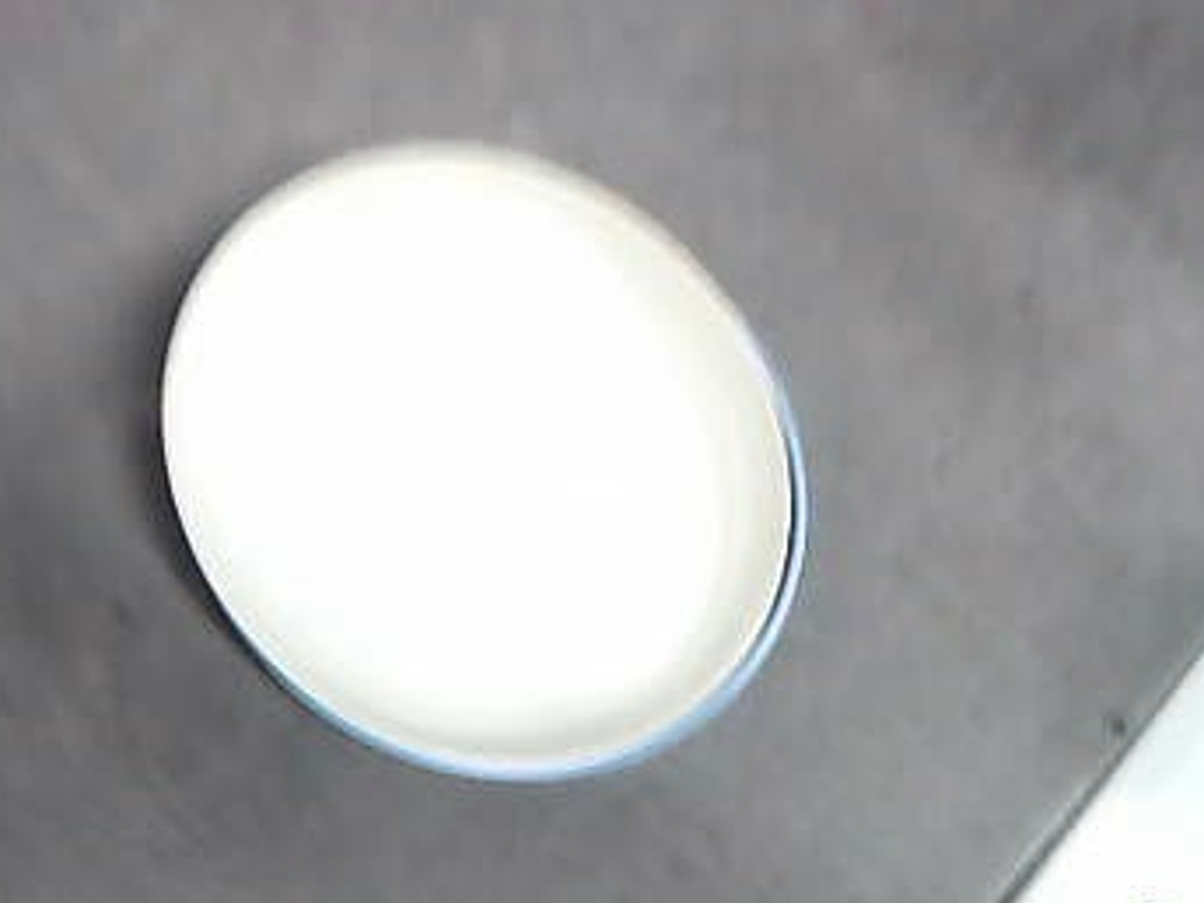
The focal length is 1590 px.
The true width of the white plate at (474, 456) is 20.3 centimetres.
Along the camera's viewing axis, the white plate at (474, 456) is 51.5 centimetres out.
